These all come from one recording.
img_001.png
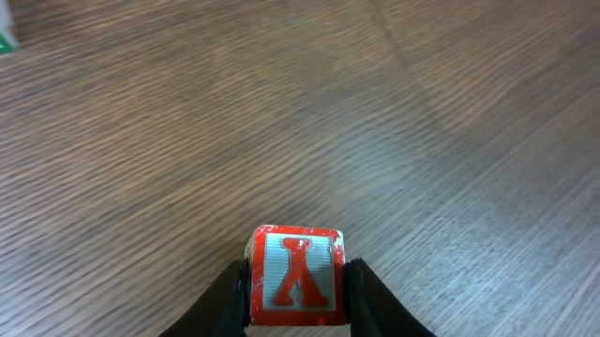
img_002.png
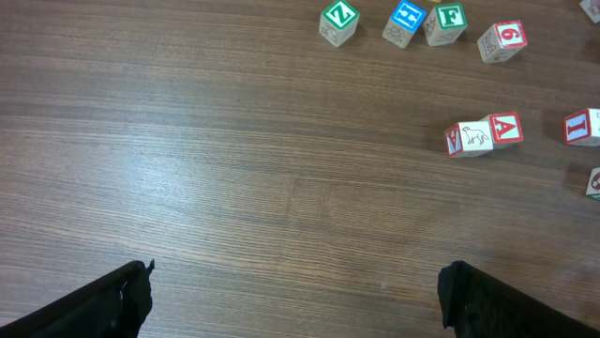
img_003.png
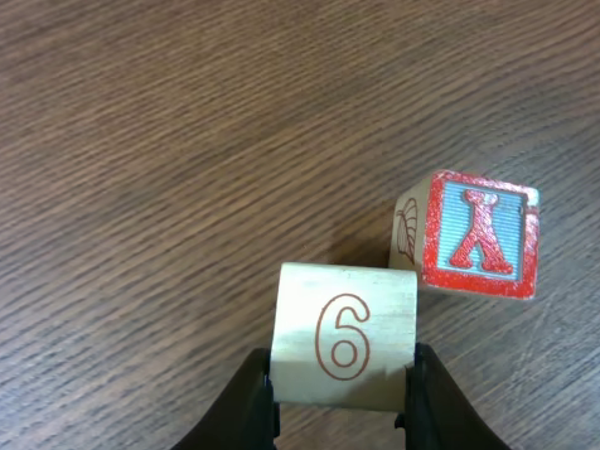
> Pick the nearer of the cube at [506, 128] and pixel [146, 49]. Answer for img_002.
cube at [506, 128]
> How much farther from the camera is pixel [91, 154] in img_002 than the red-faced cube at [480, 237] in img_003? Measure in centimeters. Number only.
22.2
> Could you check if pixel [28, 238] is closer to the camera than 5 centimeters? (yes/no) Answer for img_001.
No
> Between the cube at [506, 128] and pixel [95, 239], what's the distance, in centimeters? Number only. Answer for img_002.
42.2
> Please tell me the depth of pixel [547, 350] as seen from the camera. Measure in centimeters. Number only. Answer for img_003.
12.5
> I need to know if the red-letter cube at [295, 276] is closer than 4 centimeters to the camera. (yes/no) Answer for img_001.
No
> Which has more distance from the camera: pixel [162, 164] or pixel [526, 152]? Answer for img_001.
pixel [526, 152]
